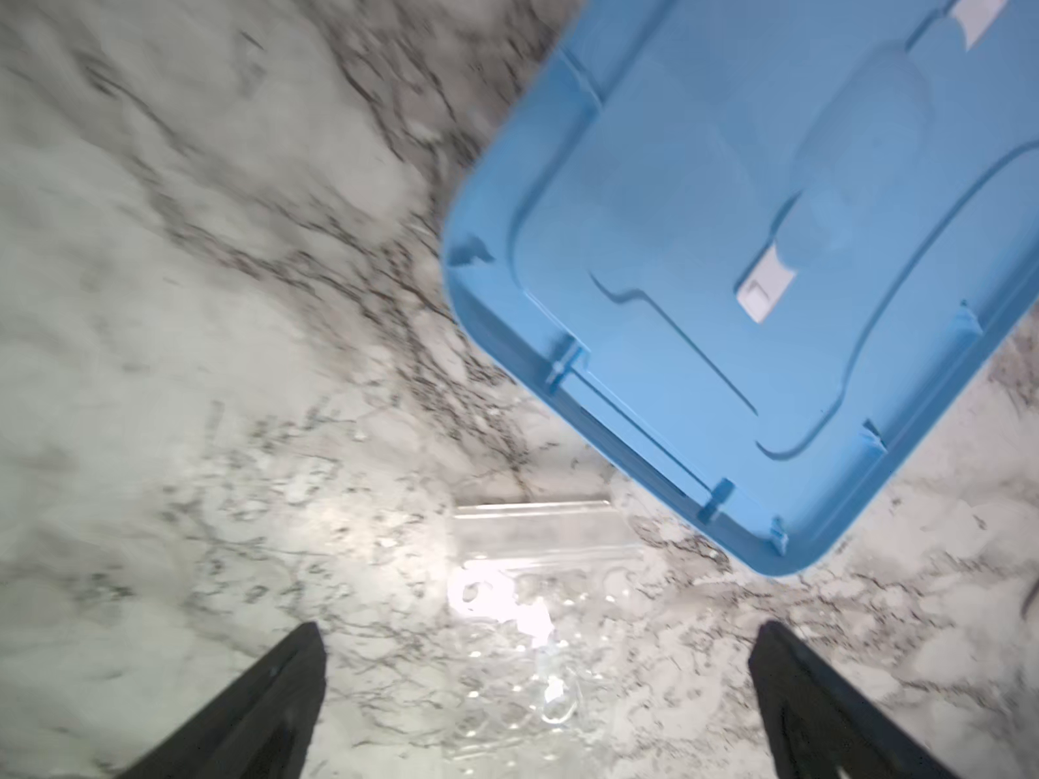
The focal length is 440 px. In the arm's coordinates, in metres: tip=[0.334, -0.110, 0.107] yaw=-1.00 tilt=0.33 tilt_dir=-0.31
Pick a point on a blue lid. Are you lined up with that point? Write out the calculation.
Blue lid: at (776, 199)
Going straight down, the gripper lands at: (472, 463)
Gap right in the picture ≈ 0.131 m
Gap up in the picture ≈ 0.102 m
Picture right, in the arm's axes = (cos(yaw), sin(yaw)) = (cos(-1.00), sin(-1.00)) = (0.540, -0.841)
Picture up, in the arm's axes = (-sin(yaw), cos(yaw)) = (0.841, 0.540)
Move = gap right × picture right + gap up × picture up = 0.131 × (0.540, -0.841) + 0.102 × (0.841, 0.540) = (0.157, -0.055) m
Target = tip + move = (0.334, -0.110) + (0.157, -0.055) = (0.491, -0.165) m
Distance to move = √(0.157² + (-0.055)²) = 0.166 m
Lined up (within 0.02 m)? 0.166 ≥ 0.02, so no
